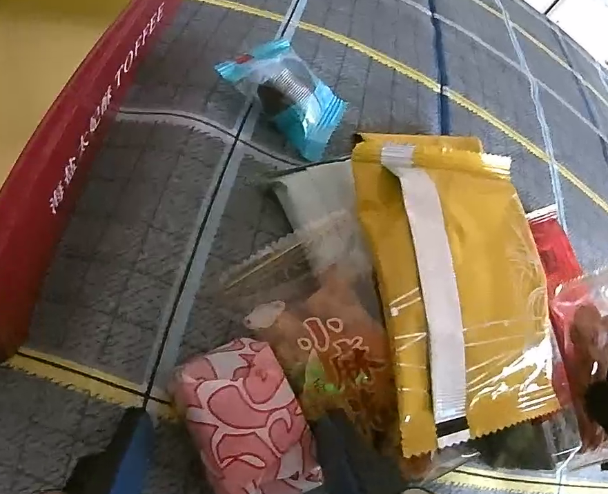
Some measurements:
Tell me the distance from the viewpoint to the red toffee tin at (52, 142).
0.105 meters

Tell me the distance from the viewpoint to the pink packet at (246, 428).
0.109 meters

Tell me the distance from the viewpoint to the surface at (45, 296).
0.124 meters

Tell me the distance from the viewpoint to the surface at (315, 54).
0.224 meters

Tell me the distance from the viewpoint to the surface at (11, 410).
0.104 meters

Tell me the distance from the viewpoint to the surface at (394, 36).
0.264 meters

